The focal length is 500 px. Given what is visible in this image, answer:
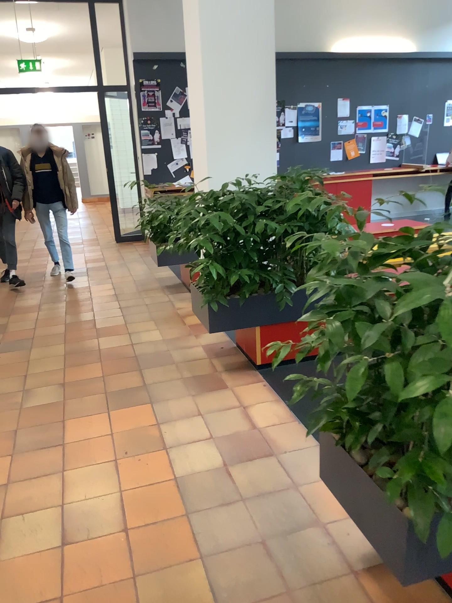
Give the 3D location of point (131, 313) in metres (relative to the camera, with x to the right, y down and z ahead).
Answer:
(-0.85, 0.17, 4.59)

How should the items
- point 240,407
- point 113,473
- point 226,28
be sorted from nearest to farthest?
point 113,473 < point 240,407 < point 226,28

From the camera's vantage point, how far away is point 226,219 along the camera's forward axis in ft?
10.0

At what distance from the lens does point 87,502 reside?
2.19m

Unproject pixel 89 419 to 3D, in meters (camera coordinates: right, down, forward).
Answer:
(-0.77, 0.71, 2.86)

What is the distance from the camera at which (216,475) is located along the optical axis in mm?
2330

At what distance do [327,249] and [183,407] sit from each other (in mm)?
1827

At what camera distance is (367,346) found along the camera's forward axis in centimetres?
118

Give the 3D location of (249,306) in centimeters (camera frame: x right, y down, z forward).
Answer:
(16, 8, 331)

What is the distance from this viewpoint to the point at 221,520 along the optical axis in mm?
2045

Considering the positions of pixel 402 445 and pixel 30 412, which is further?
pixel 30 412

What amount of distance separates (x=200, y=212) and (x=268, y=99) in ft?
4.44

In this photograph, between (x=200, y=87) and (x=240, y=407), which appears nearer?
(x=240, y=407)

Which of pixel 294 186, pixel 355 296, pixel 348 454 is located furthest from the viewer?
pixel 294 186

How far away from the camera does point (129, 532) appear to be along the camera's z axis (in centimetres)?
201

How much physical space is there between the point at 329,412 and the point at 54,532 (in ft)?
4.14

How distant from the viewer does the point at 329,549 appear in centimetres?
188

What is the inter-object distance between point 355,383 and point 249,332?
228 centimetres

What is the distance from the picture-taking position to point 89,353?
12.4 ft

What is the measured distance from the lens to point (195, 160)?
398 centimetres

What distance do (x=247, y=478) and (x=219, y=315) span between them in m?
1.24

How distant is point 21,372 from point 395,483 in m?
2.93

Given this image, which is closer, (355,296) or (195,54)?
(355,296)
